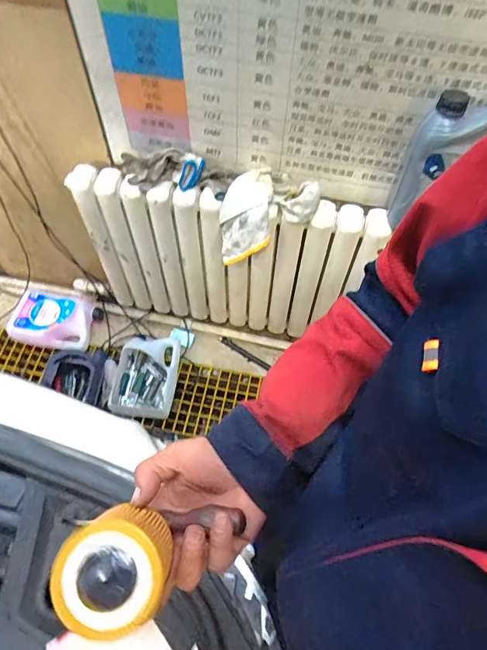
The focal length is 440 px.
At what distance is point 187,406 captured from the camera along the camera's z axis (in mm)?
1566

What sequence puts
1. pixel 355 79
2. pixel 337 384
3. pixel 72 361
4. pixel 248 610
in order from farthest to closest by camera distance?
pixel 72 361, pixel 355 79, pixel 248 610, pixel 337 384

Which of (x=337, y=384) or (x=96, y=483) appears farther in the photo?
(x=96, y=483)

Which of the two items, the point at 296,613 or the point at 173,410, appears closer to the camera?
the point at 296,613

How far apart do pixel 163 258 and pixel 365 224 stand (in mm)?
596

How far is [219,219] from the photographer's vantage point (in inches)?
44.02

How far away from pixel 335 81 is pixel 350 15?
11.5 cm

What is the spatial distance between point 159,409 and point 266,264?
0.643 metres

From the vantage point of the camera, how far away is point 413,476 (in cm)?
23.8

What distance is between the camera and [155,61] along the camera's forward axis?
0.940 metres

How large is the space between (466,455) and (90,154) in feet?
3.997

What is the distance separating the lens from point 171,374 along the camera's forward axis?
157.2cm

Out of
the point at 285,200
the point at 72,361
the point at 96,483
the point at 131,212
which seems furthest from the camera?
the point at 72,361

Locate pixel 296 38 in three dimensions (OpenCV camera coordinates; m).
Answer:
(0.100, -0.546, 0.851)

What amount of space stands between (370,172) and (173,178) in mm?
483

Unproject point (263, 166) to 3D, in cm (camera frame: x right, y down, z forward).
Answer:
(4.9, -38.9, 108.9)

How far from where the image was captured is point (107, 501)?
2.153 ft

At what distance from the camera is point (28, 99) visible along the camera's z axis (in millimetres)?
1081

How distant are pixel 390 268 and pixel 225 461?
0.716ft

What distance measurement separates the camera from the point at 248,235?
1091 millimetres

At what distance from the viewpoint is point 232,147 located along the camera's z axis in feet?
3.509

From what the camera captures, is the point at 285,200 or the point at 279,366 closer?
the point at 279,366

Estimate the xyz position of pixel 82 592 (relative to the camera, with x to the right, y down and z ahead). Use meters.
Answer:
(-0.105, 0.175, 0.282)
